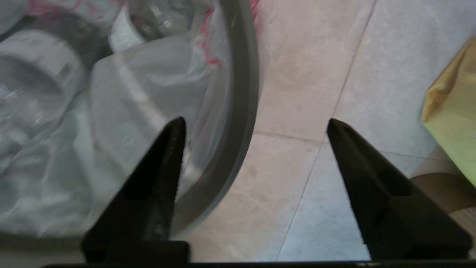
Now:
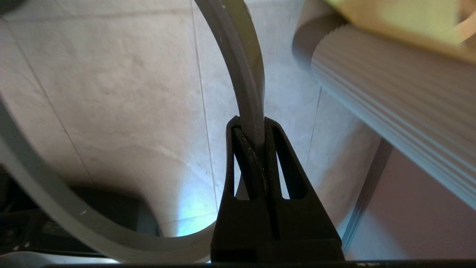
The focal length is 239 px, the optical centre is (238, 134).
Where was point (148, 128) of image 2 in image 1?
[229, 229]
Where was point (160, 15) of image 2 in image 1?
[292, 140]
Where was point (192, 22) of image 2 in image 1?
[317, 152]
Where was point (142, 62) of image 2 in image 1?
[255, 173]
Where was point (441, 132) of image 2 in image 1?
out of view
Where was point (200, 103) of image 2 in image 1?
[289, 218]
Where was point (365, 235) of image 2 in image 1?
out of view
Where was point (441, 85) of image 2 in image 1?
out of view
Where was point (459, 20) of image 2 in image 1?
out of view
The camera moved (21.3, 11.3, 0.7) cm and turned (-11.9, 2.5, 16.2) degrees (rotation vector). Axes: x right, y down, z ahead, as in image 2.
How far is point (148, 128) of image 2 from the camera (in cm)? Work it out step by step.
Same point in image 1: (229, 229)
Lens distortion: small
With the camera's turn undone = (229, 229) rotated by (11.9, -2.5, -16.2) degrees = (238, 176)
Shift in x = 238 - 148 = 90 px
Pixels from centre = 238 - 238 = 0 px
Depth = (focal length * move right - pixels from centre * move ahead) / shift = (239 * 21.3 - 0 * 0.7) / 90 = (5090.7 - 0) / 90 = 5090.7 / 90 = 56.6 cm
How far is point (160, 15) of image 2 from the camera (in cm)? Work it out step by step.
Same point in image 1: (292, 140)
Lens distortion: small
With the camera's turn undone = (292, 140) rotated by (11.9, -2.5, -16.2) degrees = (275, 76)
Shift in x = 275 - 160 = 115 px
Pixels from centre = 275 - 238 = 37 px
Depth = (focal length * move right - pixels from centre * move ahead) / shift = (239 * 21.3 - 37 * 0.7) / 115 = (5090.7 - 25.9) / 115 = 5064.8 / 115 = 44.0 cm
